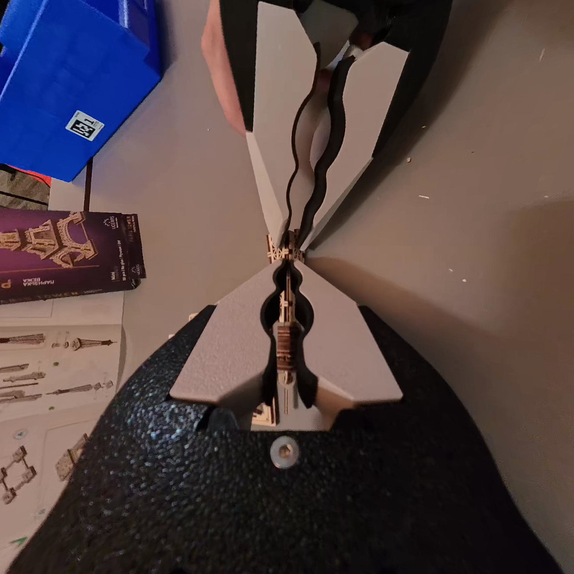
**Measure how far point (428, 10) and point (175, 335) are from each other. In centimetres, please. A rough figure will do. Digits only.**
16

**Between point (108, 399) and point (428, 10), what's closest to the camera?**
point (428, 10)

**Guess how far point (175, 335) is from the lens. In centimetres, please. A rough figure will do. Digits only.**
8

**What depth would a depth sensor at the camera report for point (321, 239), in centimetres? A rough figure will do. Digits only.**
16

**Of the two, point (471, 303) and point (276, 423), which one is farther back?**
point (276, 423)

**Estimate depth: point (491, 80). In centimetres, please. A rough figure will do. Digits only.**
13

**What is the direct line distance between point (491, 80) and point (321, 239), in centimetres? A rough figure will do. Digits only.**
12

